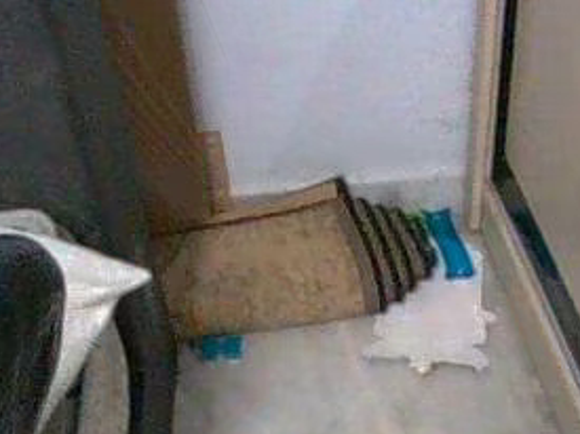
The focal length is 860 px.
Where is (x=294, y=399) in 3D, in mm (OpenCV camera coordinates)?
(4, 234, 1086)

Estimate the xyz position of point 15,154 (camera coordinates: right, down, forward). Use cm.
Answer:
(-24.1, -5.4, 74.5)

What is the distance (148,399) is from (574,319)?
50.3 centimetres

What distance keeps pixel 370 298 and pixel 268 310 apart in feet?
0.461

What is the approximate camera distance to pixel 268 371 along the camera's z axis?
3.681 ft

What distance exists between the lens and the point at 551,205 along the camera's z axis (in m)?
1.036

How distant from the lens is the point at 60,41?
69.8 centimetres

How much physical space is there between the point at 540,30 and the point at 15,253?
99.0 cm

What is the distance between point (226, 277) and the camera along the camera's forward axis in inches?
46.32

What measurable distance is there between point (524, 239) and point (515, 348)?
0.147 m

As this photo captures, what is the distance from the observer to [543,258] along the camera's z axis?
43.50 inches

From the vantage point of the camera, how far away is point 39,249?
0.333ft

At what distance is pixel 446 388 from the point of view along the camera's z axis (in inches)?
42.87

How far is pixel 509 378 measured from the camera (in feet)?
3.600

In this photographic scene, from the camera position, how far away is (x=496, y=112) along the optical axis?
119.8 centimetres

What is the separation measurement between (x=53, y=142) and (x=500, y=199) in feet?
2.266

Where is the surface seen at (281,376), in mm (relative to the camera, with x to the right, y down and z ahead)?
(-12, 209, 1115)

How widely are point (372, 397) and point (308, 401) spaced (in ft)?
0.264
